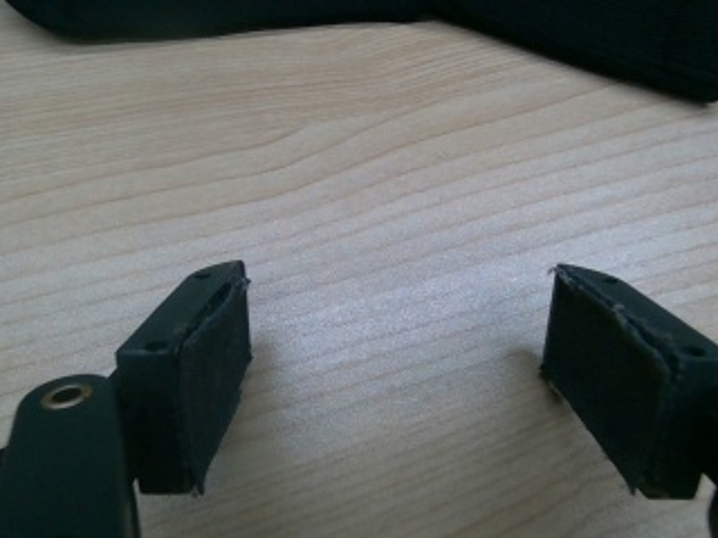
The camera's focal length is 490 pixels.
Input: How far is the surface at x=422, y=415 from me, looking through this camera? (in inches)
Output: Maybe 4.0 in.
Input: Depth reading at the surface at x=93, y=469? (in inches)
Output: Looks like 2.0 in.
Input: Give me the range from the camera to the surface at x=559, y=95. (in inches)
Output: I'd say 5.9 in.
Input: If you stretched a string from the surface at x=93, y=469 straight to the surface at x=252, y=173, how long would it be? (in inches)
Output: They're about 3.7 in apart.
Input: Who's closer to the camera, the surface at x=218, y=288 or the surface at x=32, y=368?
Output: It's the surface at x=218, y=288.
